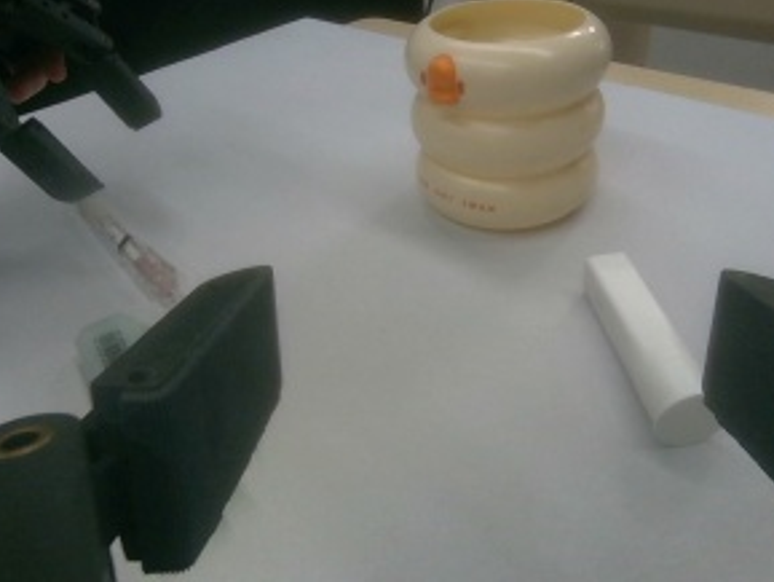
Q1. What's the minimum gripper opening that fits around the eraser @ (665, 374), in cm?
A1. 2.2 centimeters

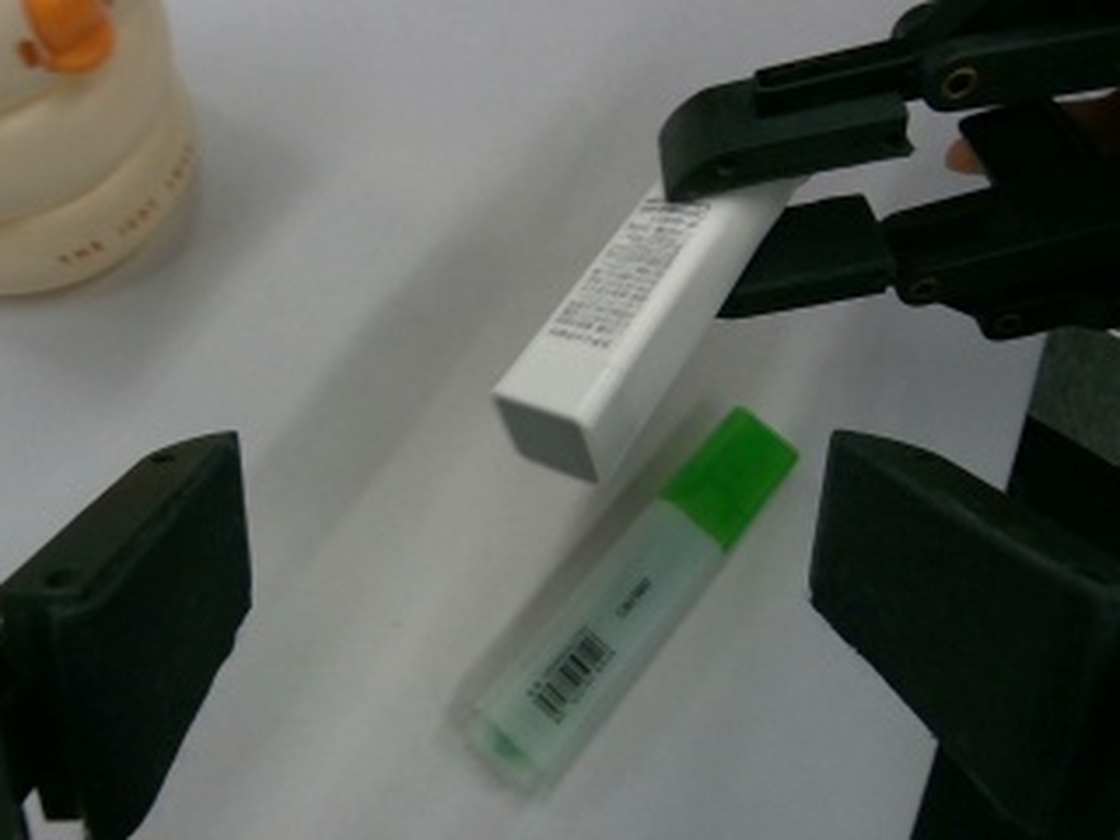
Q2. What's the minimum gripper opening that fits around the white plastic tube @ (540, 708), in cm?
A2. 2.5 centimeters

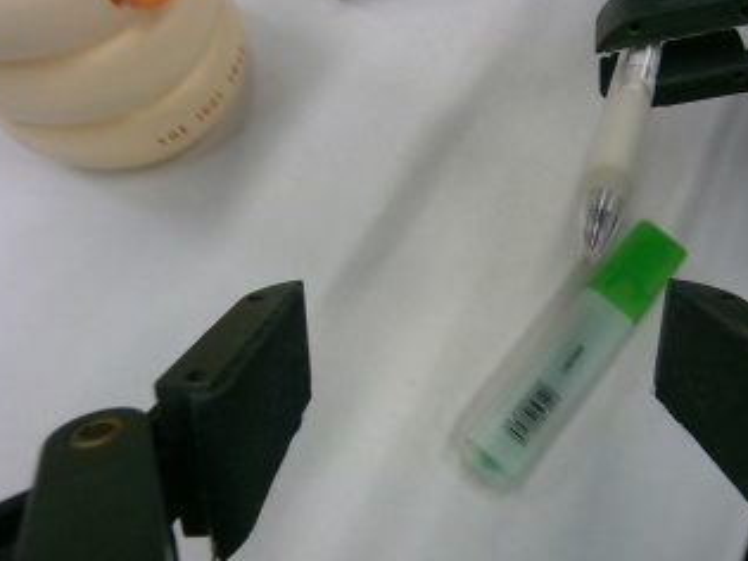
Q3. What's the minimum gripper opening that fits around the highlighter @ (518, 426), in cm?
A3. 2.3 centimeters

